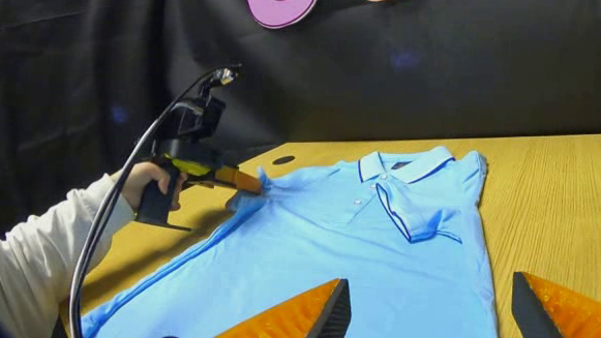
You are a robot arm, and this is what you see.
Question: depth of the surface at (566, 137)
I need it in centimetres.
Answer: 44.0 cm

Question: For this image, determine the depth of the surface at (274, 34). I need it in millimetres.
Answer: 778 mm

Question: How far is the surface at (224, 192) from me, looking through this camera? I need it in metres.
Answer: 0.663 m

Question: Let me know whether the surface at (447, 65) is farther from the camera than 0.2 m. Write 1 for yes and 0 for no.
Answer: 1

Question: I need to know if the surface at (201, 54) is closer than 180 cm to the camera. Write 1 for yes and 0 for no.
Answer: 1

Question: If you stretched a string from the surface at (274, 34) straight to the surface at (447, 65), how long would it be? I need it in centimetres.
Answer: 44.9 cm

